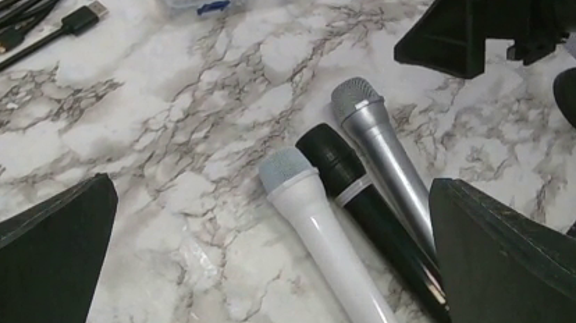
> Hey, is the silver microphone at (358, 107) within 80 cm of your fingertips right now?
a: No
b: Yes
b
